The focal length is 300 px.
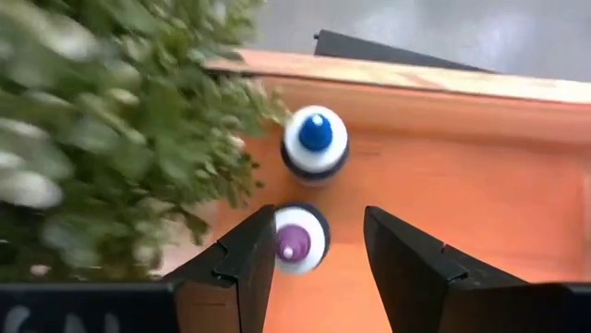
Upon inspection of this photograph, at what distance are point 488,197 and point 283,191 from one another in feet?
0.489

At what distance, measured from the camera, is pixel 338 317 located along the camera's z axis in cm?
20.9

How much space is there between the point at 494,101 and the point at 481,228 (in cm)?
9.0

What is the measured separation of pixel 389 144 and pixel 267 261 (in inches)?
6.33

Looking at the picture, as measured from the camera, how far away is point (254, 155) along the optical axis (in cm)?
22.5

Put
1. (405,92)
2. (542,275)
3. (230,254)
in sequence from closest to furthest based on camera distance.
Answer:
1. (230,254)
2. (405,92)
3. (542,275)

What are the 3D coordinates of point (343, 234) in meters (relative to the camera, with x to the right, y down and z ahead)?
(0.033, 0.047, 0.215)

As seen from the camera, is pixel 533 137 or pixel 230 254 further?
pixel 533 137

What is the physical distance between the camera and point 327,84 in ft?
0.611

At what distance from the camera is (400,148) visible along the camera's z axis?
0.220 metres

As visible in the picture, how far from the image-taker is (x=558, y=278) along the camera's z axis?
0.674 ft

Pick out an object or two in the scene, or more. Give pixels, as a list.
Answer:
- purple-capped bottle (295,240)

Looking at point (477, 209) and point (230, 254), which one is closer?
point (230, 254)

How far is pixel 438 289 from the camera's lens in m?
0.062

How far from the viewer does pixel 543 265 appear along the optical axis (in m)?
0.207

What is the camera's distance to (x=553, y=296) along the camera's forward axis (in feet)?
0.125

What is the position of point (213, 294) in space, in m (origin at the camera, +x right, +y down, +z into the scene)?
(-0.013, 0.019, 0.045)

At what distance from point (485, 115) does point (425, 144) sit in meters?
0.043
